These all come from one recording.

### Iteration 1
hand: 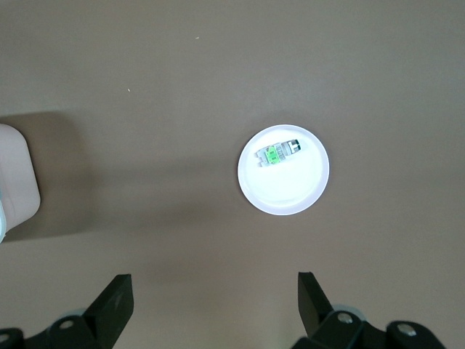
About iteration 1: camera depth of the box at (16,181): 50.3 centimeters

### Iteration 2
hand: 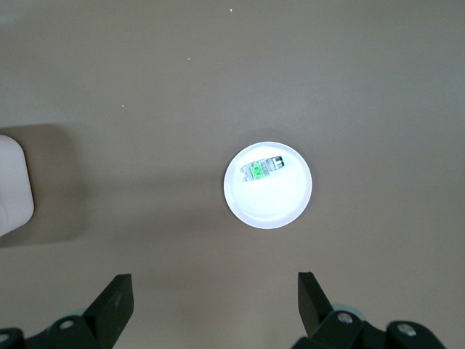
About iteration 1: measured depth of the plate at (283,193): 58.9 centimeters
